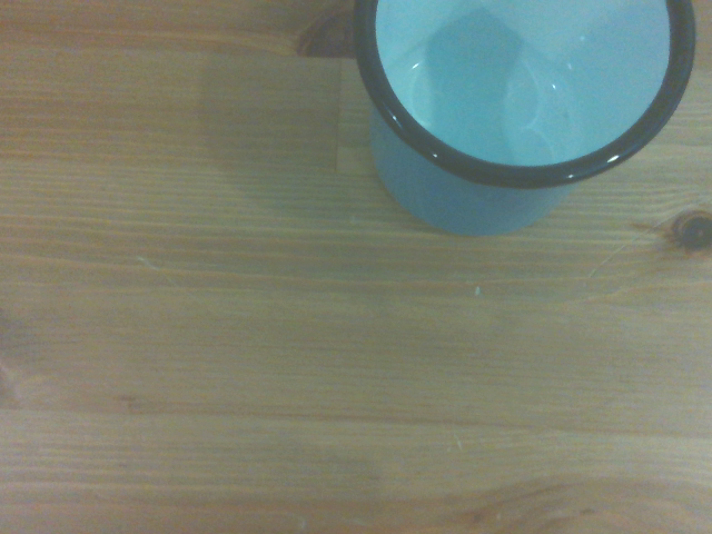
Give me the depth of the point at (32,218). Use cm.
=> Around 25.3cm.
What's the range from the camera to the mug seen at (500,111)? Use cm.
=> Around 25.9cm.
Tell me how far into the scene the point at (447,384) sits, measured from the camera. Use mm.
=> Around 241mm.
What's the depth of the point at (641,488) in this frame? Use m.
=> Around 0.234m.
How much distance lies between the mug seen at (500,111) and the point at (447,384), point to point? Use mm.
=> Around 106mm.
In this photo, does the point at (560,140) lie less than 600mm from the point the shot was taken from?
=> Yes.
